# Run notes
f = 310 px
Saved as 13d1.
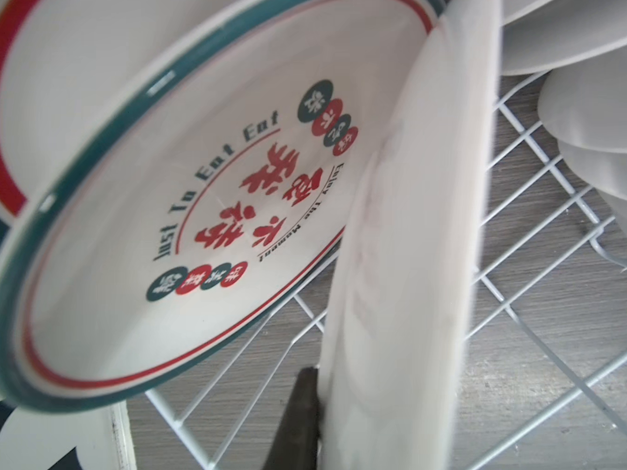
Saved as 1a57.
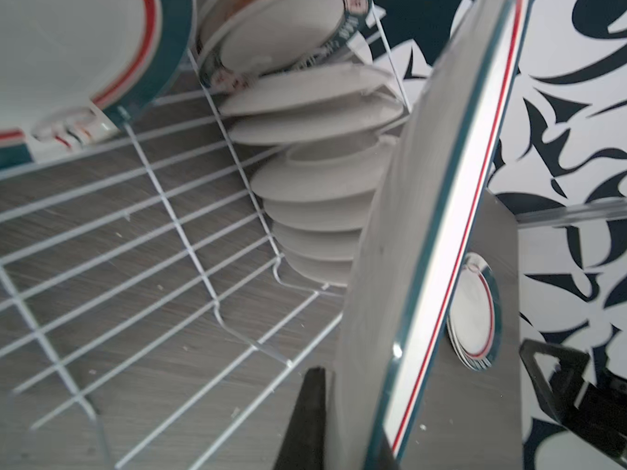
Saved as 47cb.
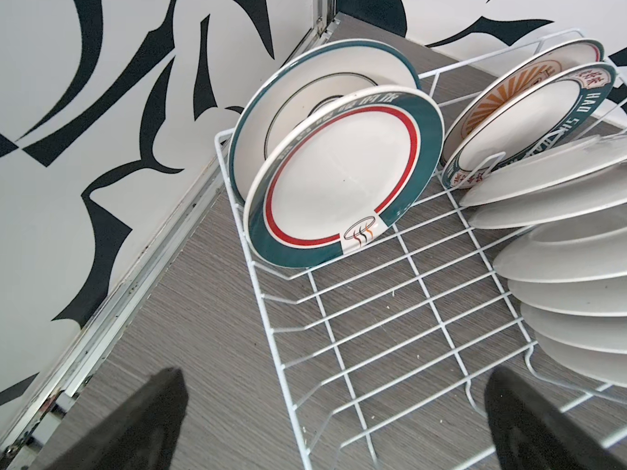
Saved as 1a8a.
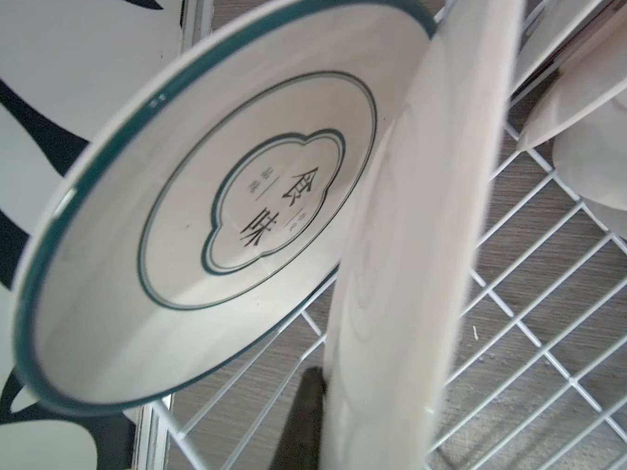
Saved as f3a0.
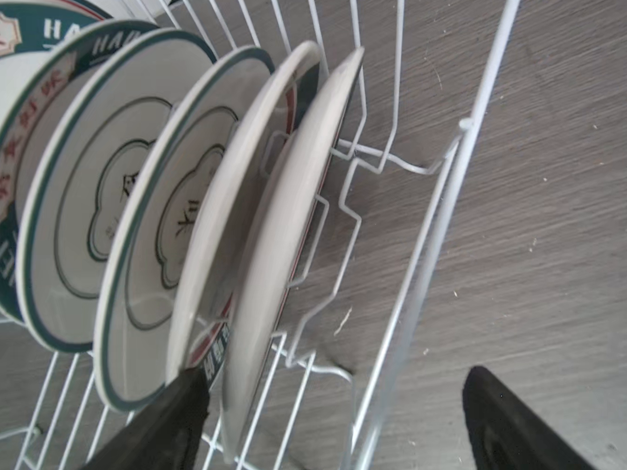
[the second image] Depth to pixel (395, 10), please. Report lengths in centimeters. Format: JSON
{"estimate_cm": 46.9}

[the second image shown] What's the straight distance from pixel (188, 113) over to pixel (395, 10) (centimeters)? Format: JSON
{"estimate_cm": 37.0}

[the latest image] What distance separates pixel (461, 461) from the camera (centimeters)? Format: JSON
{"estimate_cm": 20.5}

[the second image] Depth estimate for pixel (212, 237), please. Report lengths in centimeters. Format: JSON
{"estimate_cm": 32.1}

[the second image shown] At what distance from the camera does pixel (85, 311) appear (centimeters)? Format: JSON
{"estimate_cm": 25.8}

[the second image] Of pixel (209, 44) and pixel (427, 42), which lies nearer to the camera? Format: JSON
{"estimate": "pixel (209, 44)"}

